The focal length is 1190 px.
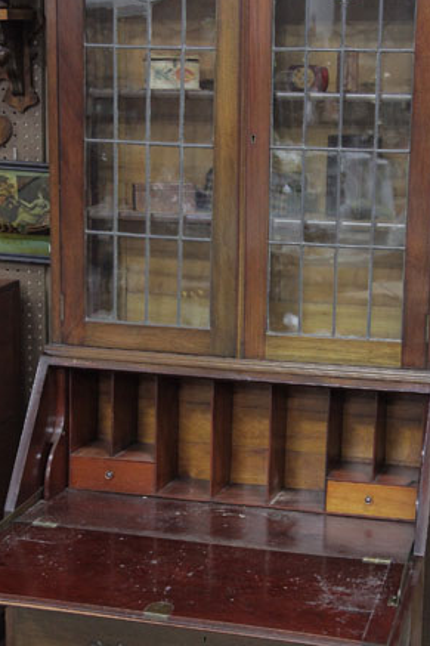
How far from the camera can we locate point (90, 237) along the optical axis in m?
2.97

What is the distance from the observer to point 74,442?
3.13 meters

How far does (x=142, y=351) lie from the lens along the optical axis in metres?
2.97

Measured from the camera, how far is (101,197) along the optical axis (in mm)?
2956

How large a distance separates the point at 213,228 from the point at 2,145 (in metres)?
0.82

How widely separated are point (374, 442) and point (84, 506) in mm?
748

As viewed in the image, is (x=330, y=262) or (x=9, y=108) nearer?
(x=330, y=262)

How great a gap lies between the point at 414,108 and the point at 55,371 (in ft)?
3.63

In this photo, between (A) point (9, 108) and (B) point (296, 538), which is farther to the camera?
(A) point (9, 108)

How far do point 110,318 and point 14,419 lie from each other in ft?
1.90

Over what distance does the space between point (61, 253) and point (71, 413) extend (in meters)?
0.42

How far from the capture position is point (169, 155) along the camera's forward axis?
9.52 feet

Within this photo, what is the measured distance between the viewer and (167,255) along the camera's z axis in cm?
293

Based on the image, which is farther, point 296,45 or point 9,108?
point 9,108

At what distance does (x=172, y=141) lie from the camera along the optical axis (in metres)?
2.89

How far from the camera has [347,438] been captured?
3047mm

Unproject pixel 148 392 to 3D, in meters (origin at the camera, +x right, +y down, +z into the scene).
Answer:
(-0.18, 0.19, 3.19)

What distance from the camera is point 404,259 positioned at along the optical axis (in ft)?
9.09

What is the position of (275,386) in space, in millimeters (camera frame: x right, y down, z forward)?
(153, 161, 2999)

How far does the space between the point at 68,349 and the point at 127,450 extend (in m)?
0.34

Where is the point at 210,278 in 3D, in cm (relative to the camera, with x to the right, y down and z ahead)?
(-1, -11, 290)
